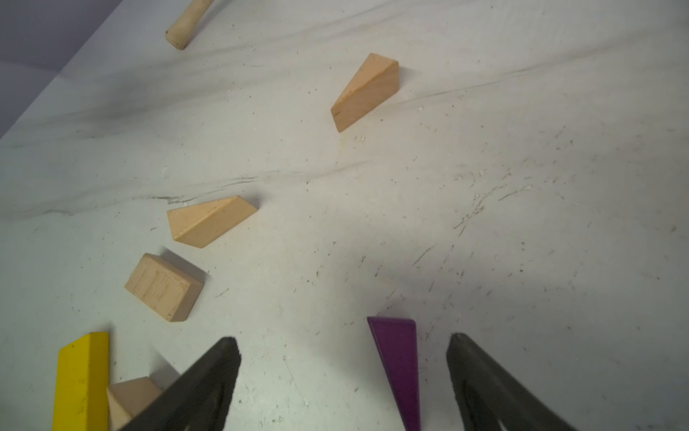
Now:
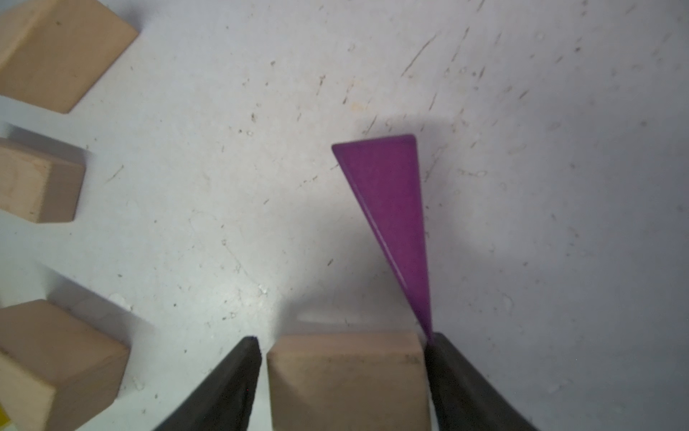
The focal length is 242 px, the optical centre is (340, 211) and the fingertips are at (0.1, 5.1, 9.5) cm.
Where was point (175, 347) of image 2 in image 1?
out of view
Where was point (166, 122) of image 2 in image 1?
[262, 265]
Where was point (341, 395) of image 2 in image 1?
out of view
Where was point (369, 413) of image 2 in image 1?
out of view
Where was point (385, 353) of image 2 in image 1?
out of view
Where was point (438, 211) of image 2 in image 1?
[434, 364]
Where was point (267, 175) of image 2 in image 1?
[321, 314]
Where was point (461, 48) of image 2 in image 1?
[449, 256]
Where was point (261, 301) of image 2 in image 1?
[303, 411]
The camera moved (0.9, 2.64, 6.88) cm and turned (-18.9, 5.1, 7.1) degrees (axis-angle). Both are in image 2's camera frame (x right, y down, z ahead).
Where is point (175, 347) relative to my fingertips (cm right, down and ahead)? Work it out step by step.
Match in image 1: out of view, so can't triangulate
Depth by eye ≈ 11.7 cm
Right of the camera ≈ -8.0 cm
Down from the camera ≈ 6.1 cm
Offset = (right, down, depth) - fingertips = (-8.0, 6.1, 11.7) - (0.1, 5.1, 9.5) = (-8.1, 1.0, 2.2) cm
Would the fingertips close on that exact spot? no
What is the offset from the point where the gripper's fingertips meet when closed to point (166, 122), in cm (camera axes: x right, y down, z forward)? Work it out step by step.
Match in image 1: (262, 265)
Lens distortion: small
Without the rotation = (262, 265) rotated by (18.9, -5.1, -7.1) degrees = (242, 195)
Shift in x = 242 - 166 = 76 px
Pixels from centre = 242 - 340 = -98 px
Depth = (focal length × move right - pixels from centre × move ahead) / shift = (242 × 0.9 - (-98) × 6.88) / 76 = (217.8 - (-674.24)) / 76 = 892.04 / 76 = 11.7 cm
Right of the camera ≈ -8.4 cm
Down from the camera ≈ -4.0 cm
Offset = (right, down, depth) - fingertips = (-8.4, -4.0, 11.7) - (0.1, 5.1, 9.5) = (-8.5, -9.1, 2.2) cm
Would the fingertips close on that exact spot? no
